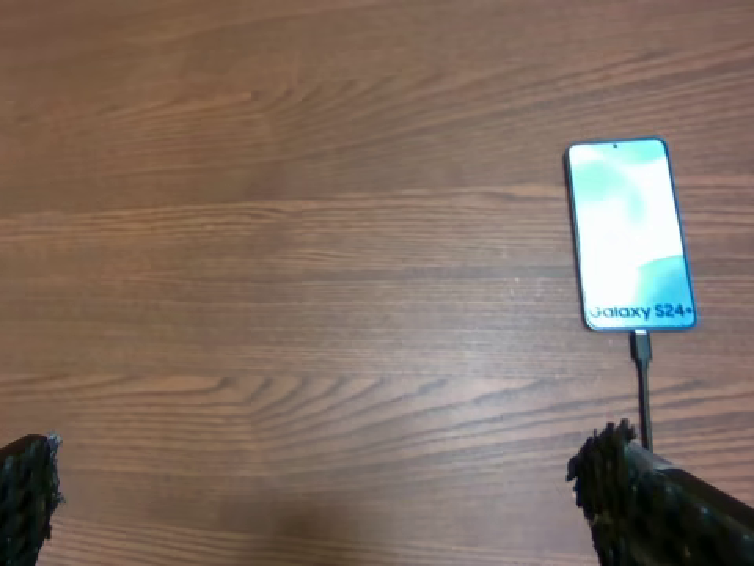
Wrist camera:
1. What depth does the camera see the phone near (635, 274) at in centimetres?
~39.2 centimetres
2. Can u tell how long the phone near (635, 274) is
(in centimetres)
~15.7 centimetres
